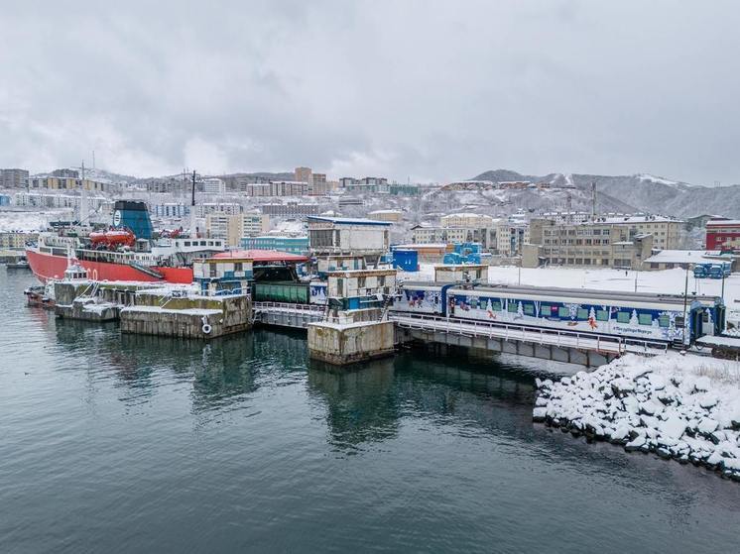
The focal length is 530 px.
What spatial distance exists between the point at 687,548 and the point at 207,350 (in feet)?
152

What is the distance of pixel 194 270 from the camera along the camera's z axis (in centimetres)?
6450

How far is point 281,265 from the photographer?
248 feet

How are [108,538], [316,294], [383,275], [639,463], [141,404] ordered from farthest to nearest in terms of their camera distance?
[316,294]
[383,275]
[141,404]
[639,463]
[108,538]

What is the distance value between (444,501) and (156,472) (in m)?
14.9

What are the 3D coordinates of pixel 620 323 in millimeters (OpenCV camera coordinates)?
(19601, 3649, 41188)

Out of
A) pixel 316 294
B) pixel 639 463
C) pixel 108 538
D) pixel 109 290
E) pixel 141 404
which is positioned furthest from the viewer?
pixel 109 290

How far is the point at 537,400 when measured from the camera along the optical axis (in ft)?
115

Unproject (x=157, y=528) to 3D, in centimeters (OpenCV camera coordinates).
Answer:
(-903, 1070, 2234)

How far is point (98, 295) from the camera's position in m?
79.7

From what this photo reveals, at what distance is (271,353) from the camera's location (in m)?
54.5

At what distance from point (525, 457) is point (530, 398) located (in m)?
9.73

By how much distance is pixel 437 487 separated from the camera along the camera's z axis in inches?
1019

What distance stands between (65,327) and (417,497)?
61563mm

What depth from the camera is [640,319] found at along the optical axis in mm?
40094

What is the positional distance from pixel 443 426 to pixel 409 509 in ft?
32.9

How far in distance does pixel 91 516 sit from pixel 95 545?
2.35 metres

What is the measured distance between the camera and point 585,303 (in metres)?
42.9

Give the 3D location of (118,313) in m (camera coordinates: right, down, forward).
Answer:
(-35.95, 5.25, 75.25)

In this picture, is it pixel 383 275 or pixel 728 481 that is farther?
pixel 383 275

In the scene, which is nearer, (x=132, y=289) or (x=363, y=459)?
(x=363, y=459)

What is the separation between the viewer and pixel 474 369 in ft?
152

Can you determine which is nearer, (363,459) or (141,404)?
(363,459)
